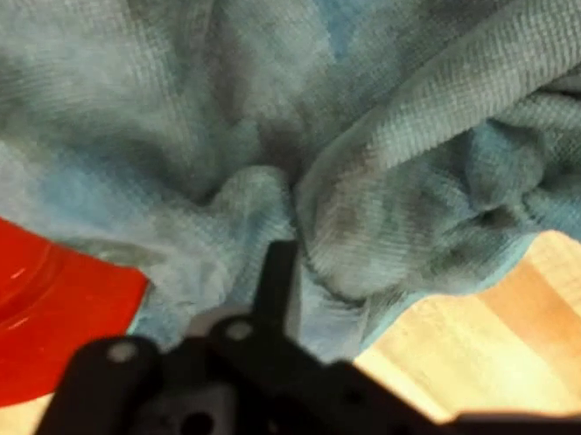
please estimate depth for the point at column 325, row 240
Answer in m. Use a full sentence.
The point at column 325, row 240 appears at a camera distance of 0.203 metres.
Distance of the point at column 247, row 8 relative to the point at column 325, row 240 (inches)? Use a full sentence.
Measured in 3D, the distance from the point at column 325, row 240 to the point at column 247, row 8 is 3.3 inches.
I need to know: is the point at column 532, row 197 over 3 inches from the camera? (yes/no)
Yes.
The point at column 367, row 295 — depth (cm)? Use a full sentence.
Seen from the camera, the point at column 367, row 295 lies at a depth of 22.3 centimetres.
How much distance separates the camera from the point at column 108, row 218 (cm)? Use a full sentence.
From the viewpoint of this photo, the point at column 108, row 218 is 19.4 centimetres away.
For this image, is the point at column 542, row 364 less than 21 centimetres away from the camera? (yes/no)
No.
